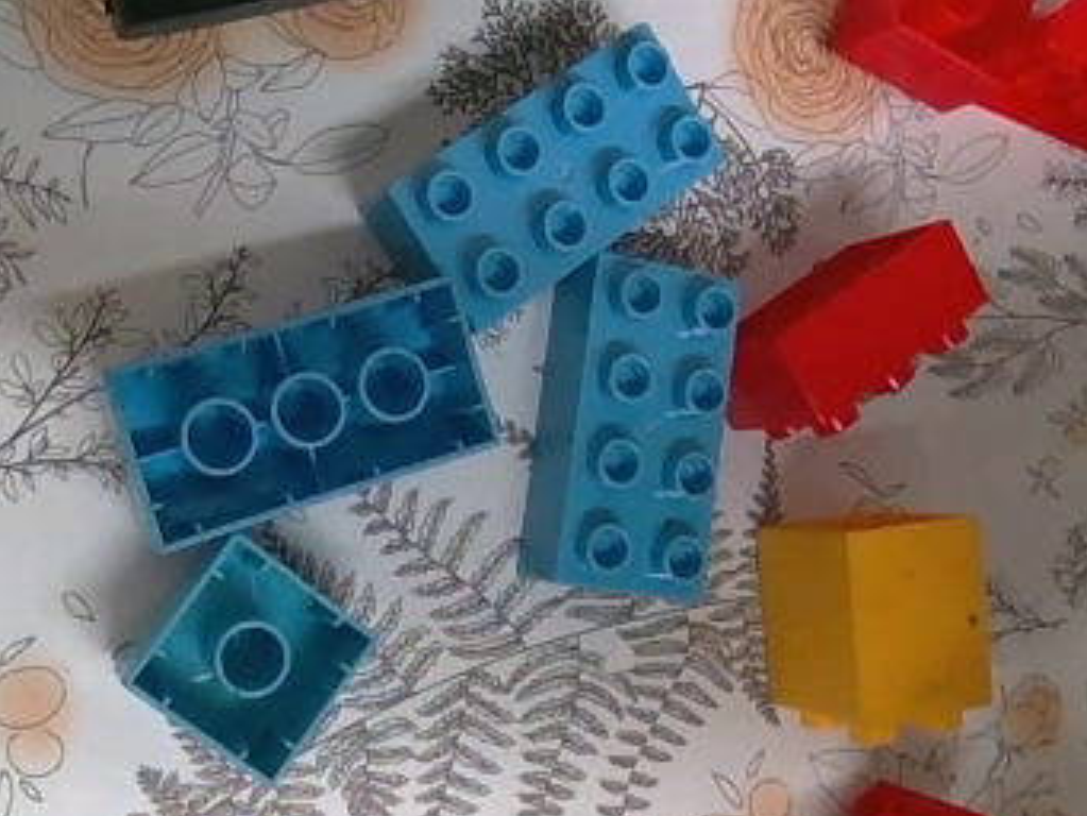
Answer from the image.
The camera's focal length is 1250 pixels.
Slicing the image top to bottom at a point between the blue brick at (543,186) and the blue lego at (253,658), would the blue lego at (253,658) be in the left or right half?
left
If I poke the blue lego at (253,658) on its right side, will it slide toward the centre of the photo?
no
